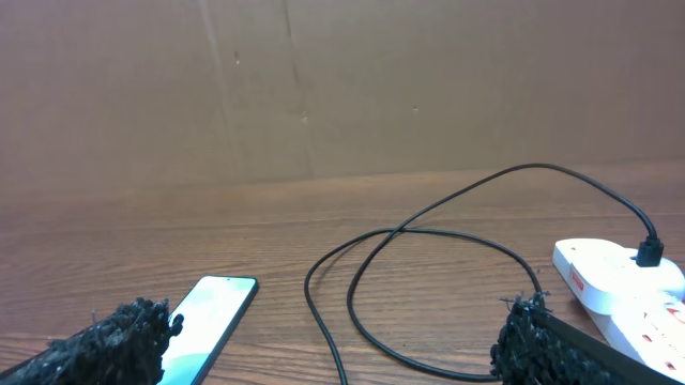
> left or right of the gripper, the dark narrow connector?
Hmm, right.
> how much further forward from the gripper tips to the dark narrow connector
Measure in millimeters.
About 149mm along the axis.
